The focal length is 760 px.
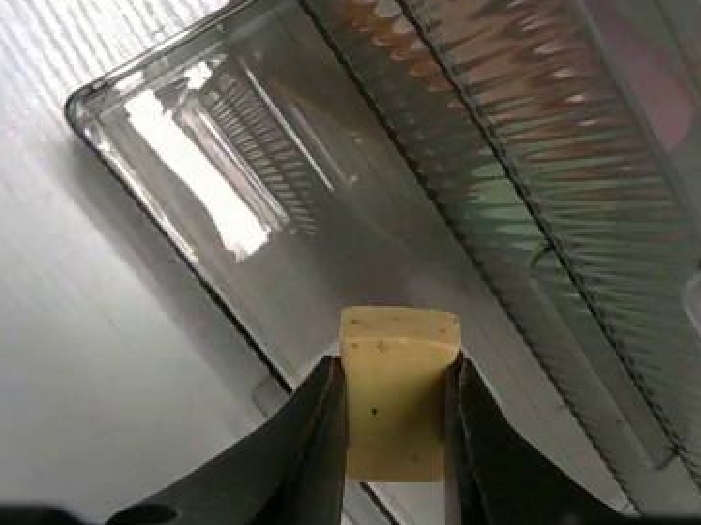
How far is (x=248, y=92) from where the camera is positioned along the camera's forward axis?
25.7cm

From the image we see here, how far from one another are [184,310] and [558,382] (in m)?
0.123

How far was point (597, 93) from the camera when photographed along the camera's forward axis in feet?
0.423

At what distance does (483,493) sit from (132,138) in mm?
196

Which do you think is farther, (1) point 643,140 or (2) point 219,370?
(2) point 219,370

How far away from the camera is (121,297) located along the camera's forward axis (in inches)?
9.80

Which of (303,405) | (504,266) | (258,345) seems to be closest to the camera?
(303,405)

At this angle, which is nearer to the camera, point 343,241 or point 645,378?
point 645,378

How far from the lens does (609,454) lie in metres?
0.226

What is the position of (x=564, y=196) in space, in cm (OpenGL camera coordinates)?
(4.4, 1.4, -15.4)

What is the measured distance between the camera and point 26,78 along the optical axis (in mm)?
238

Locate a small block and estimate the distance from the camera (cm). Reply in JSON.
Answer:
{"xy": [399, 388], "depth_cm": 14.2}

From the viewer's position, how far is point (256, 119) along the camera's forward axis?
25.9cm

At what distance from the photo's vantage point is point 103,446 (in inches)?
9.82

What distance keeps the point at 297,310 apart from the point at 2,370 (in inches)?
3.63

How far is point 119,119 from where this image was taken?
24.6 cm

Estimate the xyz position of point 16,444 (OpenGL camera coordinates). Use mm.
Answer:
(-102, -56, -242)

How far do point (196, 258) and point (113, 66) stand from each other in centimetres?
6.4
